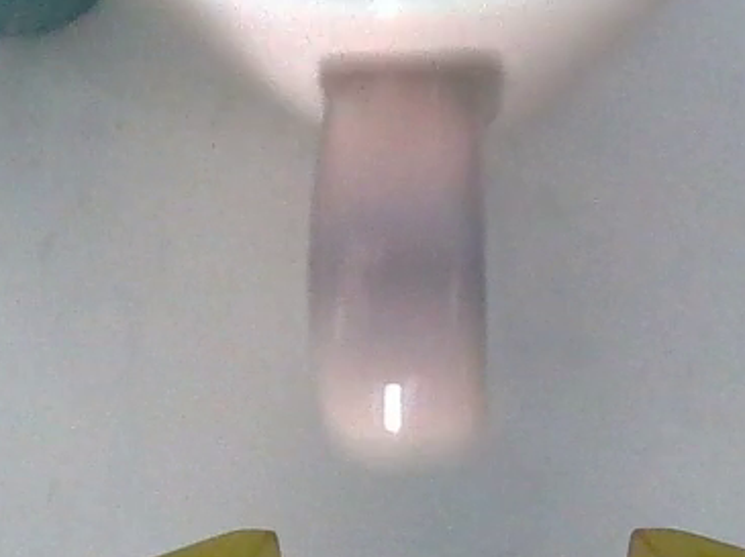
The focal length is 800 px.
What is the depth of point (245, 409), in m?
0.150
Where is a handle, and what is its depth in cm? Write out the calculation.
Location: (394, 284)
Endpoints: (310, 255), (481, 262)
Size in the image = sqrt((481 - 310)^2 + (262 - 255)^2) = 171 px
Physical size ≈ 1.4 cm
Depth = focal length * physical size / size in the image = 800 * 1.4 / 171 = 6.5 cm
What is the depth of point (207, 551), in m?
0.083
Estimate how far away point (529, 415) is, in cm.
14.9
